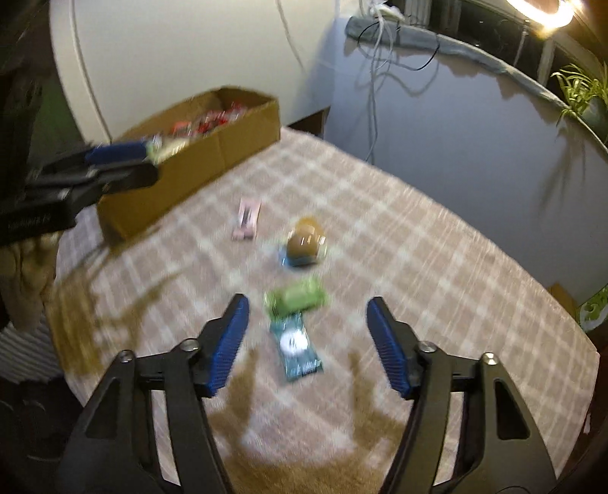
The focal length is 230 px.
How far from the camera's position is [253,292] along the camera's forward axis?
0.601 ft

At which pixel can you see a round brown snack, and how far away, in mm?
(306, 243), 195 mm

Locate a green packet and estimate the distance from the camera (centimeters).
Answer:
(296, 300), 17.6 centimeters

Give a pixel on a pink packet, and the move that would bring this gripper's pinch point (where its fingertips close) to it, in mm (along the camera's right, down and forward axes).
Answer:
(247,220), offset (-57, -55, 92)

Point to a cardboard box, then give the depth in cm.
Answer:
(198, 167), 23.4 cm

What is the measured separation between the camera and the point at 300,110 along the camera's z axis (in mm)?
603

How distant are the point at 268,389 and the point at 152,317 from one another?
0.378 ft

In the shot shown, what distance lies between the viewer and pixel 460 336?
15.4 cm

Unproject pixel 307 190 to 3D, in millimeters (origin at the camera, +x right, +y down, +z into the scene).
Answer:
(2, -53, 251)

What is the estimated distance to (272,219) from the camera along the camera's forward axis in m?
0.227

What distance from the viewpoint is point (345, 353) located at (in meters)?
0.154

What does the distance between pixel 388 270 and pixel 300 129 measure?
0.668 m

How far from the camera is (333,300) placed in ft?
0.589

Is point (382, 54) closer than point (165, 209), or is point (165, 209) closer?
point (165, 209)

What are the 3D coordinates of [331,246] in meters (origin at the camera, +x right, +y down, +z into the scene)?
(0.023, 0.006, 0.209)

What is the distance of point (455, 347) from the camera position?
149mm

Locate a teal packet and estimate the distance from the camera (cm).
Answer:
(296, 346), 15.2 cm

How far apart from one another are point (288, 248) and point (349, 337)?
0.288ft

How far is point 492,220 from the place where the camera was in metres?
0.520

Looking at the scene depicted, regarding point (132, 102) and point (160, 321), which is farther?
point (132, 102)

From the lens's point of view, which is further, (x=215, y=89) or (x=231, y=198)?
(x=215, y=89)

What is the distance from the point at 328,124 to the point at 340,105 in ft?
0.313
